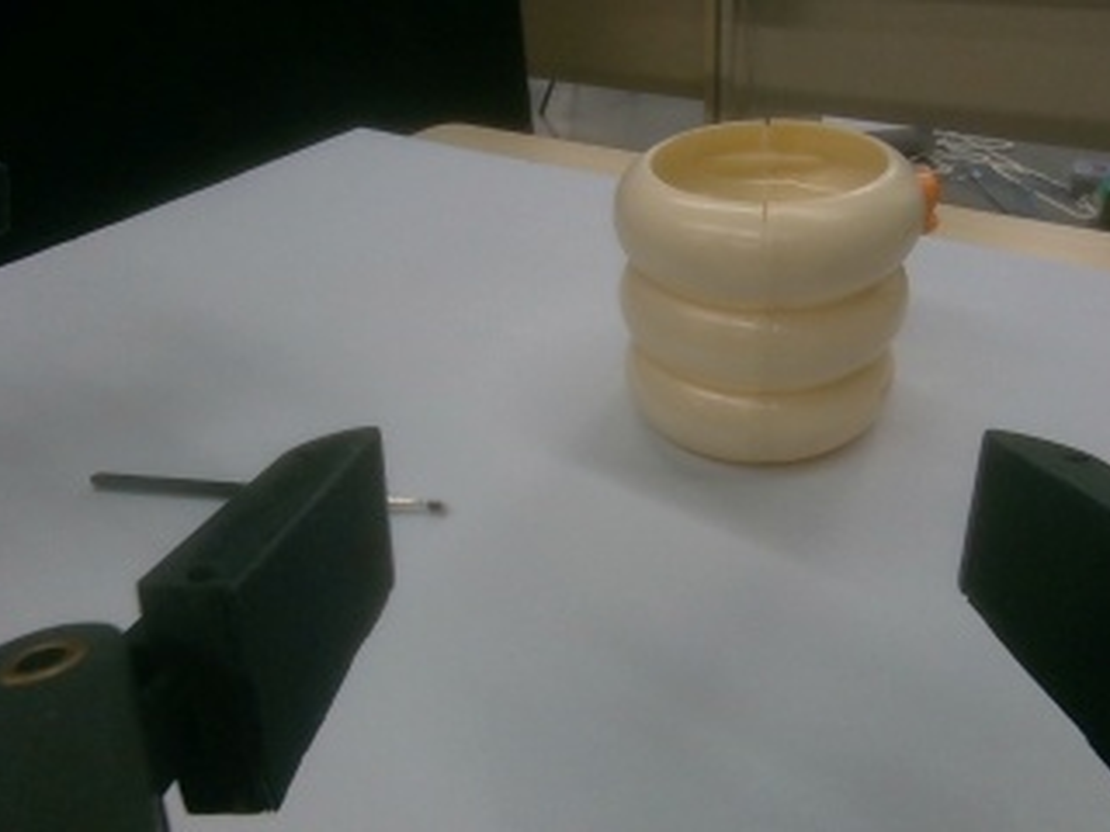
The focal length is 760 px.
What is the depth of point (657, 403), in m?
0.282
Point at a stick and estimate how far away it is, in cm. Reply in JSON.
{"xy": [171, 483], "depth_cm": 29.7}
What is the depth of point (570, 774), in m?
0.196
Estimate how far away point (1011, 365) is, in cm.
31.9
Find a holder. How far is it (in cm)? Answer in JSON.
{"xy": [764, 289], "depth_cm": 23.1}
